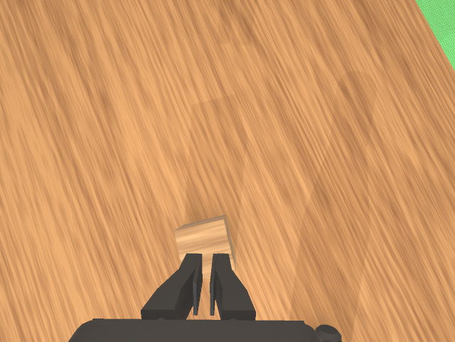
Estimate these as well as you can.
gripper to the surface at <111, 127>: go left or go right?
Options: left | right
left
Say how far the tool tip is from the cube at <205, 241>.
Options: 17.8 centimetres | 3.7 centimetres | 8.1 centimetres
3.7 centimetres
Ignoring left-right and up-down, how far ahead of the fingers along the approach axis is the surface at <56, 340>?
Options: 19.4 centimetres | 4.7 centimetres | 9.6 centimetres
4.7 centimetres
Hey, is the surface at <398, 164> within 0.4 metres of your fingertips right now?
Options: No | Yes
Yes
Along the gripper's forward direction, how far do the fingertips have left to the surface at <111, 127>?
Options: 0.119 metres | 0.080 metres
0.119 metres
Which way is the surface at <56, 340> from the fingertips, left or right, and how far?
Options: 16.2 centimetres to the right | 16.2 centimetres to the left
16.2 centimetres to the left
